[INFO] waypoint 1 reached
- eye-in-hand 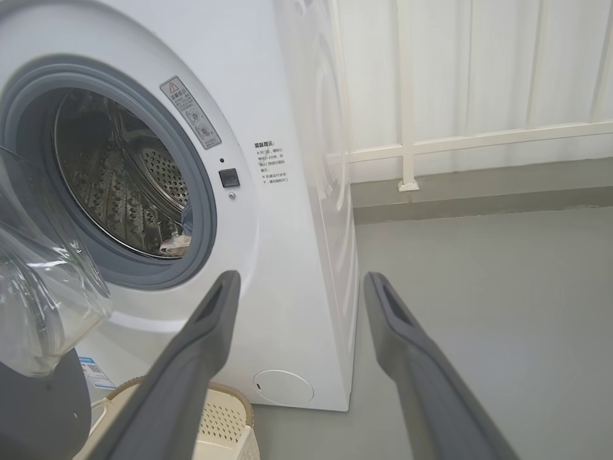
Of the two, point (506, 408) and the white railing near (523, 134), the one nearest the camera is point (506, 408).
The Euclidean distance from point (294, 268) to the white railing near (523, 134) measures 1109 millimetres.
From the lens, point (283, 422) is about 557 millimetres away.
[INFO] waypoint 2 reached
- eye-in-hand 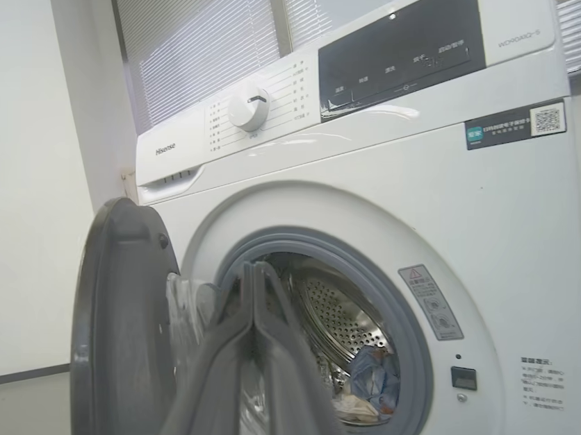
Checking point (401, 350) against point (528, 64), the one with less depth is point (528, 64).
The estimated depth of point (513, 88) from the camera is 288 millimetres.
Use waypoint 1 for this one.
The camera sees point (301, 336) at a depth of 461 millimetres.
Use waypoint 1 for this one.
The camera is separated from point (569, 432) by 464 millimetres.
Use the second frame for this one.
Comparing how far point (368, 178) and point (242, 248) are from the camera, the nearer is point (368, 178).
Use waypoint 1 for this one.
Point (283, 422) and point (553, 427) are 451 millimetres apart.
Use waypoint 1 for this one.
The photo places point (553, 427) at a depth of 474 millimetres.
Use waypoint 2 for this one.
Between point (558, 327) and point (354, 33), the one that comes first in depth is point (558, 327).
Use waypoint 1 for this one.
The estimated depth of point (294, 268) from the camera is 404 millimetres.
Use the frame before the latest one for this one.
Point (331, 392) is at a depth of 513 millimetres.
